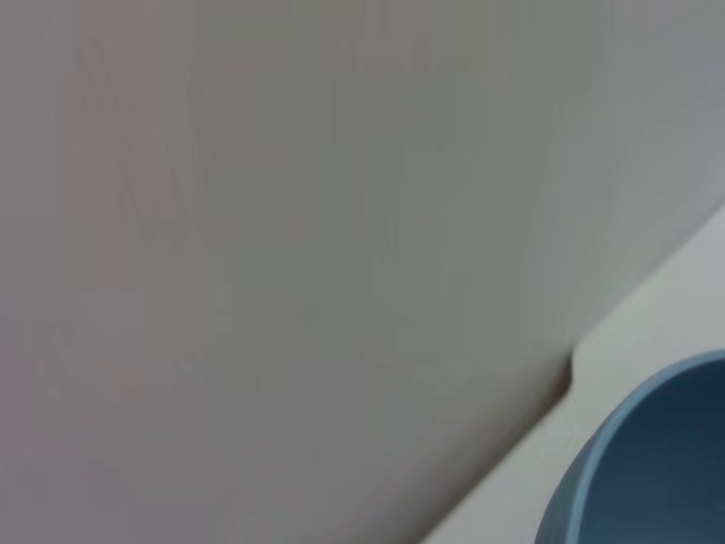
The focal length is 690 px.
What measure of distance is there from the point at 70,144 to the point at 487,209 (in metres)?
0.229

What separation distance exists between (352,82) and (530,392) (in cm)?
27.6

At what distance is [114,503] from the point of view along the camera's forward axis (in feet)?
0.902

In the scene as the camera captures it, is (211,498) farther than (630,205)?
No

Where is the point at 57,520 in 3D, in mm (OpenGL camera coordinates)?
(-111, -92, -260)

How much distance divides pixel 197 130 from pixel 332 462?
0.189 metres

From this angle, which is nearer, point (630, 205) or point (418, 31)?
point (418, 31)

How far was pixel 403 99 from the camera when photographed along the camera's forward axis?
313mm

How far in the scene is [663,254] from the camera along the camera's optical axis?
0.558 m

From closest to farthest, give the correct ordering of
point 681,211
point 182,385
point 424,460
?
1. point 182,385
2. point 424,460
3. point 681,211

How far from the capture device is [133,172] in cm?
23.8

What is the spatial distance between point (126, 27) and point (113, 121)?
30mm

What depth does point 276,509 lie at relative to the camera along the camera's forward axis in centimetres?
33.9

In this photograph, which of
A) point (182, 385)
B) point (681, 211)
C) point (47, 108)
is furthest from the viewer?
point (681, 211)

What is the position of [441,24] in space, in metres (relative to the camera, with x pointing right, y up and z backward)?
(0.039, 0.113, -0.314)

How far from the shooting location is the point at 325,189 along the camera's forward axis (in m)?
0.298

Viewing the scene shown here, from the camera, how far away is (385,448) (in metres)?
0.384

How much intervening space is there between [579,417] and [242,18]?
0.319m

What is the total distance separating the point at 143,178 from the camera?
0.791 ft

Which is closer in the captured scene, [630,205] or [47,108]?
[47,108]

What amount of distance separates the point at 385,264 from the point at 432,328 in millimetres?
61

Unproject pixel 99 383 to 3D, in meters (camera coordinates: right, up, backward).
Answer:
(-0.093, -0.040, -0.254)

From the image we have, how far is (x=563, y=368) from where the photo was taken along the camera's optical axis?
1.638 ft
